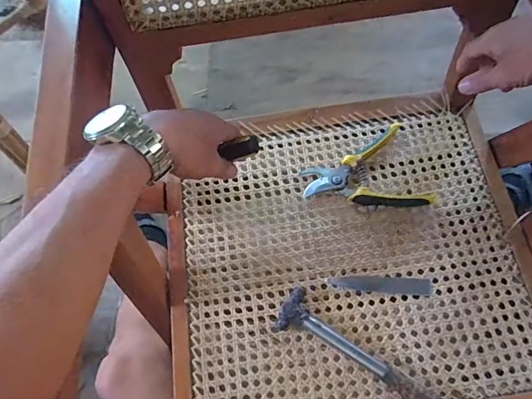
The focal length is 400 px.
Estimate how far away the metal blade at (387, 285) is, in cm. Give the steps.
Opposite edges: (328, 281), (432, 288)
True size across the line of sight ≈ 14.6 cm
Size in the image = √((432 − 328)² + (288 − 281)²) = 104 px
Depth = focal length × true size / size in the image = 400 × 14.6 / 104 = 56.2 cm
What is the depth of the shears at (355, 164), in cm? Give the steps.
Opposite edges: (302, 197), (434, 197)
True size across the line of sight ≈ 20.1 cm
Size in the image = 434 − 302 = 132 px
Depth = focal length × true size / size in the image = 400 × 20.1 / 132 = 60.9 cm
